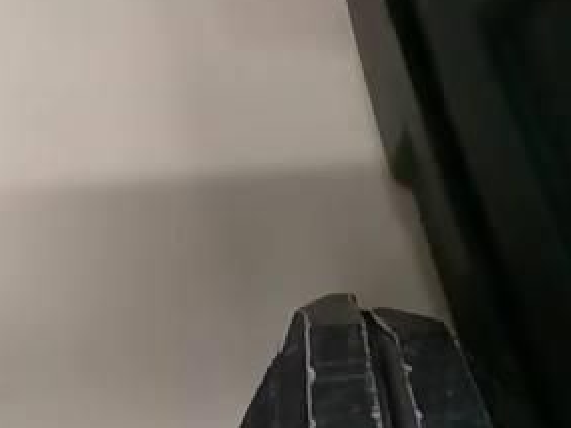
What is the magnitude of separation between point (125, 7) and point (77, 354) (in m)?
0.057

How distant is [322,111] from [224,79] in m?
0.016

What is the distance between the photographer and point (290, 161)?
4.86 inches

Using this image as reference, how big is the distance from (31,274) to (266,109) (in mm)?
43

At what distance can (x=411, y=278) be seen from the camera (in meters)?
0.116

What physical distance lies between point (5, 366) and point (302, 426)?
0.187 feet

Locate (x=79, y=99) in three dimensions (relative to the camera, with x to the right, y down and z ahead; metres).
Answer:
(-0.031, -0.017, 0.126)

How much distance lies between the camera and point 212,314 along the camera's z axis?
0.113 metres

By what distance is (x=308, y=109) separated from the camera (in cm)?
12.7

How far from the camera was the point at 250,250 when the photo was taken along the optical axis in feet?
0.386

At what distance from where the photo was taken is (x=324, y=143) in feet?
0.409

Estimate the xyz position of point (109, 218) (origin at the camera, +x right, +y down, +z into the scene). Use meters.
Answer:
(-0.026, 0.001, 0.118)

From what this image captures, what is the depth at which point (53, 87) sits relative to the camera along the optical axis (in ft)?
0.414

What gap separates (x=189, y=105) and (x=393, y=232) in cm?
3.7

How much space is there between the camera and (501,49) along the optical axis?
0.272 ft

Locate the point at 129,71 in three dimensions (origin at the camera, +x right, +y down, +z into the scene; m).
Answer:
(-0.024, -0.022, 0.128)

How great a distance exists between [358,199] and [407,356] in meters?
0.043

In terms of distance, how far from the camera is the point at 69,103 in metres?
0.125
